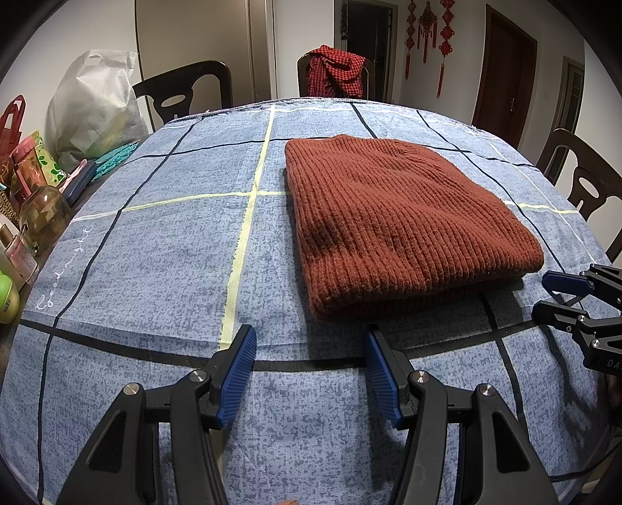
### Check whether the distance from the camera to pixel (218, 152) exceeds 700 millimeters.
no

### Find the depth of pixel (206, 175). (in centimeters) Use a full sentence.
The camera sees pixel (206, 175) at a depth of 24.8 centimeters.

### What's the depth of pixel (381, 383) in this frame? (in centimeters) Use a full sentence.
The camera sees pixel (381, 383) at a depth of 8.5 centimeters.

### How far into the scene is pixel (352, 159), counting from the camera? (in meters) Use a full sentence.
Pixel (352, 159) lies at roughly 0.189 meters from the camera.

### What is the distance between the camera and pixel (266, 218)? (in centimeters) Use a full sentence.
The camera is separated from pixel (266, 218) by 18.9 centimeters.

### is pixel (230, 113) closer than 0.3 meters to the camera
no

